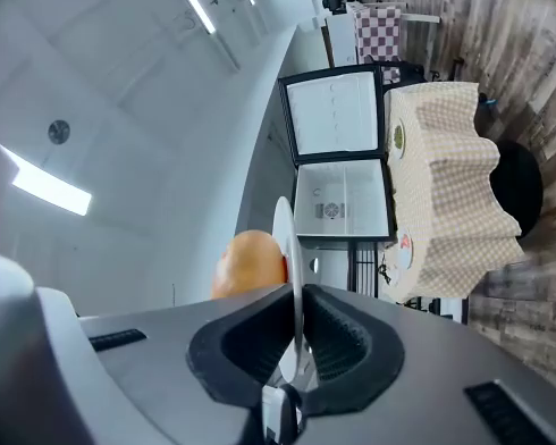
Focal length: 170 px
Q1. Between point x=387, y=192 and point x=199, y=112, which is further from where the shot was taken?
A1. Point x=199, y=112.

Q2. Roughly how far is point x=210, y=273 from point x=213, y=134 in the actual scene? Measure in m. No need to be exact.
A2. About 2.2 meters apart.

Q3. How far does the camera sit from point x=198, y=255? Measure in m. No need to be exact.
A3. Estimated at 2.1 meters.

Q4. the depth at point x=456, y=241? Measure in m. No need to be exact.
A4. 0.3 meters from the camera.

Q5. Next, the distance between point x=355, y=48 and point x=456, y=241. Measure in m. No need to be exact.
A5. Just about 1.7 meters.

Q6. Tell me the distance from the viewpoint to point x=355, y=48. Measure in m. No need to be exact.
A6. Around 0.9 meters.

